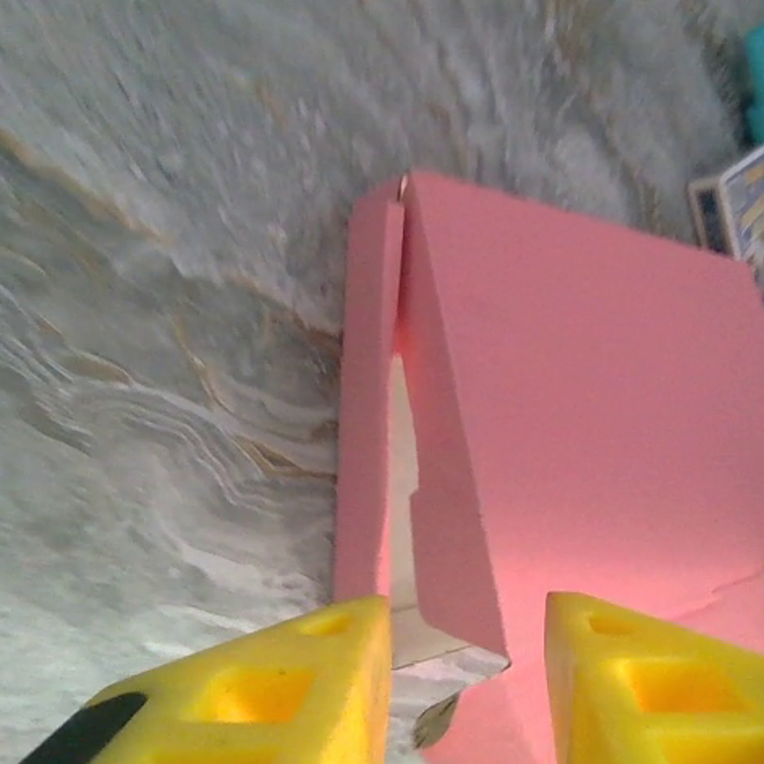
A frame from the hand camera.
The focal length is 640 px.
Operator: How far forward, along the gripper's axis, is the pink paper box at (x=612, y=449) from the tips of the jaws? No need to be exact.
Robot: 4 inches
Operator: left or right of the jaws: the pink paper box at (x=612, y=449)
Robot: right
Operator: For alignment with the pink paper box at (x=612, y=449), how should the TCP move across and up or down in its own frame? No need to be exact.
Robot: right by 2 inches, down by 1 inch
